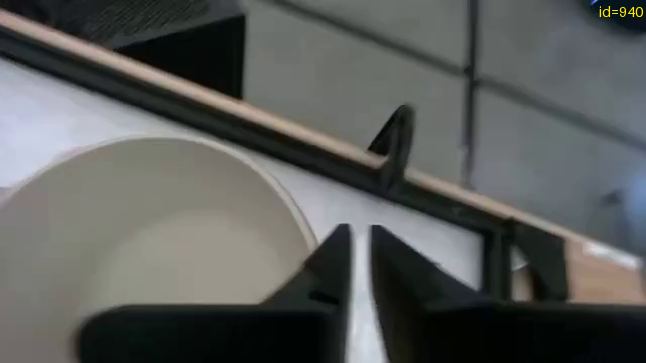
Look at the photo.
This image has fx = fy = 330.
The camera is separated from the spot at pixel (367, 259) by 95 millimetres.
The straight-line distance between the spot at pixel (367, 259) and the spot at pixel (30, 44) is 341 millimetres.
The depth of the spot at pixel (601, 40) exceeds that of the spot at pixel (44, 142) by 1987 millimetres.
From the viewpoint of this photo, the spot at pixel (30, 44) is 270 millimetres away.
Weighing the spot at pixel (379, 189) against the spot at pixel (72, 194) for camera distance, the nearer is the spot at pixel (72, 194).
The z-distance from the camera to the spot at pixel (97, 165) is 157 millimetres.
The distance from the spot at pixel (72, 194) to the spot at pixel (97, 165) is 19 millimetres.
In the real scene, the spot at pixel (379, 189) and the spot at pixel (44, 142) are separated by 269 millimetres, point to point.
